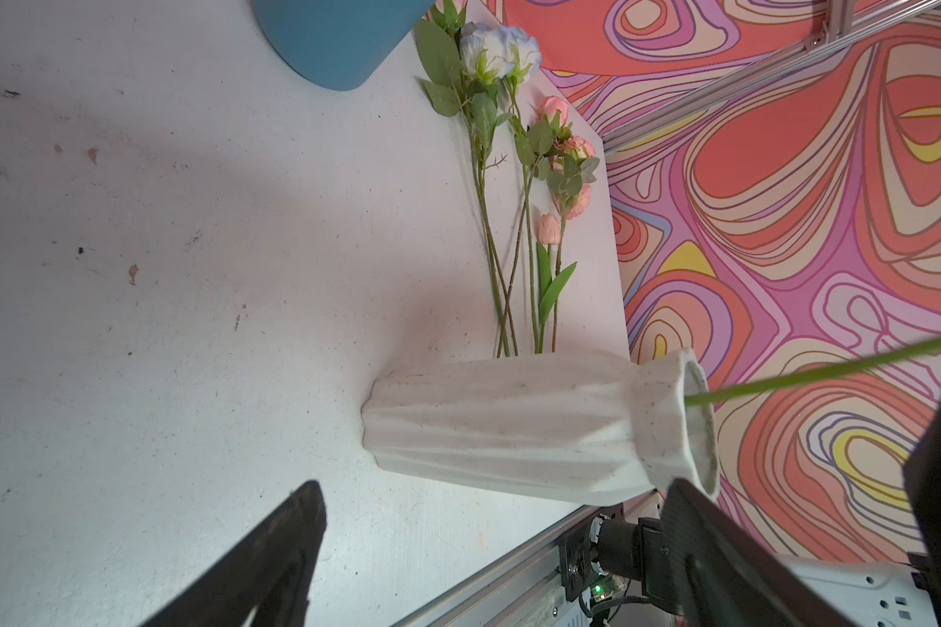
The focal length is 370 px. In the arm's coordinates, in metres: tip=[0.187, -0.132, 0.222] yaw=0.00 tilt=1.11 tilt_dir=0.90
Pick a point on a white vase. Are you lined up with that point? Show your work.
White vase: pixel (562, 426)
Spot straight below the gripper: (218, 455)
Gap right in the image ≈ 0.088 m
Gap up in the image ≈ 0.016 m
Image right, in the arm's axes = (cos(yaw), sin(yaw)) = (cos(0.00), sin(0.00)) = (1.000, 0.000)
Image up, in the arm's axes = (-sin(yaw), cos(yaw)) = (0.000, 1.000)
Move = gap right × image right + gap up × image up = 0.088 × (1.000, 0.000) + 0.016 × (0.000, 1.000) = (0.088, 0.016) m
Goal = tip + move = (0.187, -0.132) + (0.088, 0.016) = (0.275, -0.116) m
Length of the move = √(0.088² + 0.016²) = 0.089 m
Lined up (within 0.02 m)? 0.089 ≥ 0.02, so no
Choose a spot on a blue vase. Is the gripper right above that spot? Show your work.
Blue vase: pixel (333, 20)
Spot straight below the gripper: (218, 455)
Gap right in the image ≈ -0.002 m
Gap up in the image ≈ 0.274 m
Image right, in the arm's axes = (cos(yaw), sin(yaw)) = (cos(0.00), sin(0.00)) = (1.000, 0.000)
Image up, in the arm's axes = (-sin(yaw), cos(yaw)) = (0.000, 1.000)
Move = gap right × image right + gap up × image up = -0.002 × (1.000, 0.000) + 0.274 × (0.000, 1.000) = (-0.002, 0.274) m
Goal = tip + move = (0.187, -0.132) + (-0.002, 0.274) = (0.185, 0.142) m
Length of the move = √((-0.002)² + 0.274²) = 0.274 m
Lined up (within 0.02 m)? 0.274 ≥ 0.02, so no
